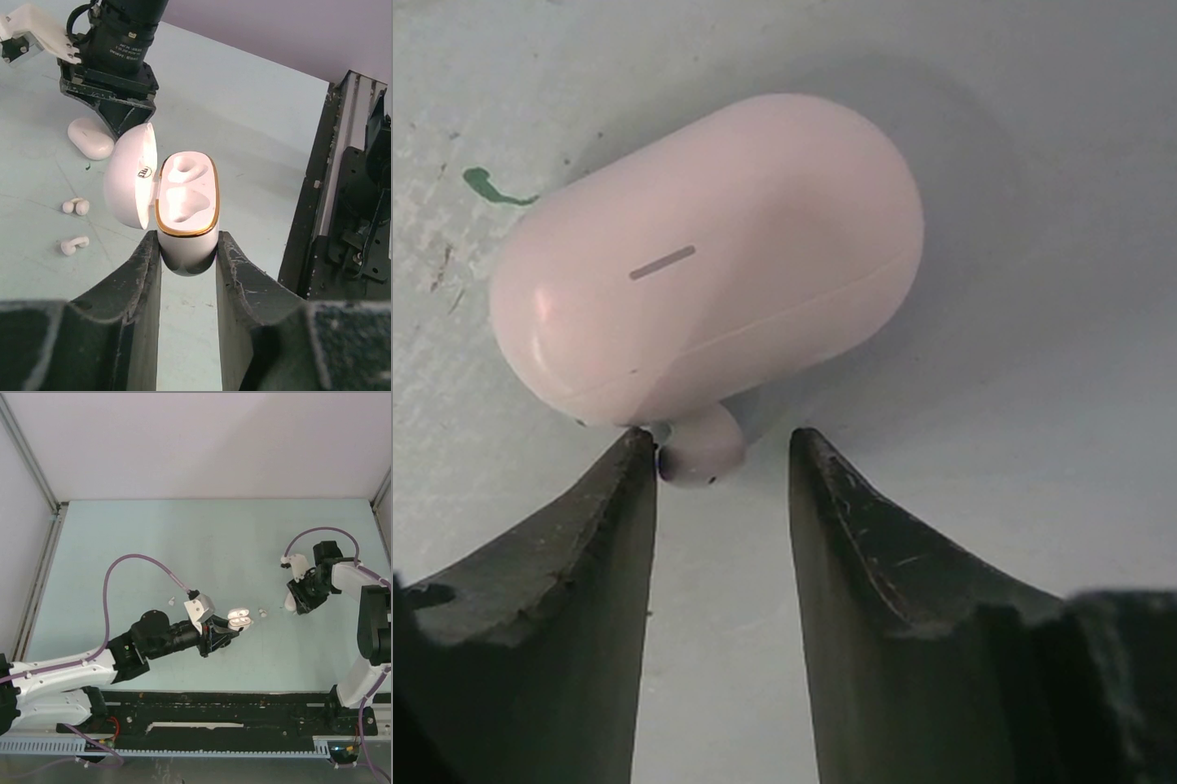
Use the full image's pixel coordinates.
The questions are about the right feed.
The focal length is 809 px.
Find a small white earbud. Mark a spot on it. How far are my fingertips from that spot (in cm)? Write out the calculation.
Where the fingertips would meet: pixel (717, 444), depth ≈ 14.9 cm
Small white earbud: pixel (702, 444), depth ≈ 13.8 cm
Forward = object depth - fingertip depth = 13.8 - 14.9 = -1.1 cm
Right of the fingertips ≈ -0.2 cm
Down from the fingertips ≈ -0.1 cm
Distance = √(forward² + right² + down²) = √((-1.1)² + (-0.2)² + (-0.1)²) = 1.1 cm
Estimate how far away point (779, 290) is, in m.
0.112
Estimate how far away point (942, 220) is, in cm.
12.8
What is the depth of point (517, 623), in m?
0.064
